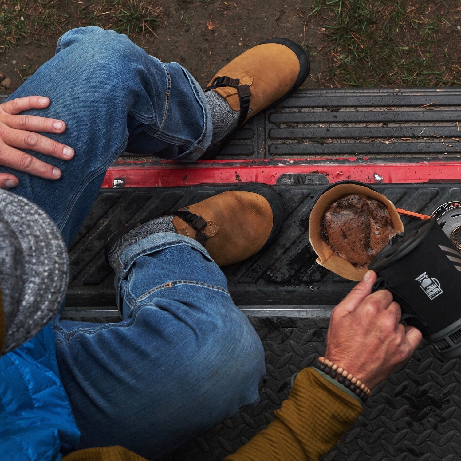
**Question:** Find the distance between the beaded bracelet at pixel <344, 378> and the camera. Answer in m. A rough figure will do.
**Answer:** 0.69

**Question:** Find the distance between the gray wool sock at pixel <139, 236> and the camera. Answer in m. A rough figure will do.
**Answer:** 0.84

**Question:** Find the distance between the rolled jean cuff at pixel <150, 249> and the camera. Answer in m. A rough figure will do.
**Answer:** 0.80

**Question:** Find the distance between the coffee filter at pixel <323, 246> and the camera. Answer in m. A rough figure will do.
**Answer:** 0.84

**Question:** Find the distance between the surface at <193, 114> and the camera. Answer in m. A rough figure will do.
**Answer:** 0.84

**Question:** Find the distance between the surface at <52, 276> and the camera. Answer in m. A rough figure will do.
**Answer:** 0.53

